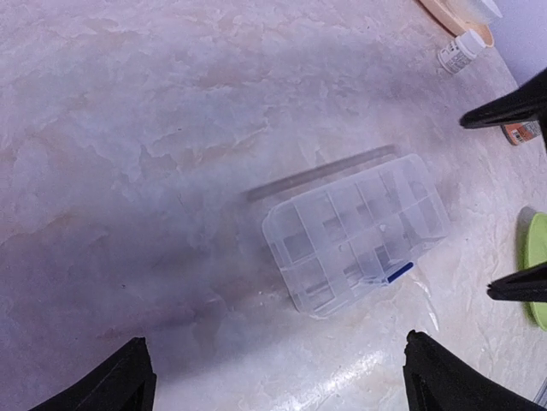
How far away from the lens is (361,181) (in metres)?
0.204

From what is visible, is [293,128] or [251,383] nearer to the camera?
[251,383]

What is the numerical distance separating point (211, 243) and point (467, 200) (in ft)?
0.763

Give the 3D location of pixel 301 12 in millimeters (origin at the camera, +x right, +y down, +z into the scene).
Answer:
(25, -178, 239)

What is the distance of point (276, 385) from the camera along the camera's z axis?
0.147m

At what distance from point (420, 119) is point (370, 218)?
125 mm

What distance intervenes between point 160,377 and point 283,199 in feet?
0.400

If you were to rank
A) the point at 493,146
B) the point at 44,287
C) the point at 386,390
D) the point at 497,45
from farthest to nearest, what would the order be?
the point at 497,45 > the point at 493,146 > the point at 386,390 > the point at 44,287

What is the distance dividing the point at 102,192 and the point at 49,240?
0.040 m

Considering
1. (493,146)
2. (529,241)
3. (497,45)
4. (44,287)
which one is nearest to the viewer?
(44,287)

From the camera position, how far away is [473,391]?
0.053 meters

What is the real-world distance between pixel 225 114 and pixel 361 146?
0.331 feet

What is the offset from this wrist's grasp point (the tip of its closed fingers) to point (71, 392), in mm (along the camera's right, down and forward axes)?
(-54, -3, -39)

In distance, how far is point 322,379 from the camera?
0.514 feet

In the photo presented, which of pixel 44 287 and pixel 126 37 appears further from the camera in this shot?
pixel 126 37

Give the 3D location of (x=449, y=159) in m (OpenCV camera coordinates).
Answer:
(0.166, -0.044, 0.251)

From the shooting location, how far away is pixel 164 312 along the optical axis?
0.140m

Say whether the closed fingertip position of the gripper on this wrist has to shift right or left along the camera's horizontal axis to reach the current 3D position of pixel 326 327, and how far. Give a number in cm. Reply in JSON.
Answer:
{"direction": "right", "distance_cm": 3.0}

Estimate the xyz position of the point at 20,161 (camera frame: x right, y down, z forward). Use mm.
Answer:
(-147, -26, 130)

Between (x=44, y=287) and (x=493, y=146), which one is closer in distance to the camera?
(x=44, y=287)

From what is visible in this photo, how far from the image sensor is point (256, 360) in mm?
148

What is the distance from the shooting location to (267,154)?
0.185 m

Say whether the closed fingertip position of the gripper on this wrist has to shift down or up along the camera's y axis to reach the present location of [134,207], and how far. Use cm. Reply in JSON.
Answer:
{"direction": "up", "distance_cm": 5.0}

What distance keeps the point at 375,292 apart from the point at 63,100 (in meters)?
0.234

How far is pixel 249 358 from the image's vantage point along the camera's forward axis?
0.484 feet

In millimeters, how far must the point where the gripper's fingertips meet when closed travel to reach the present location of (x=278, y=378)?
71

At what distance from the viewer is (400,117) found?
0.240m
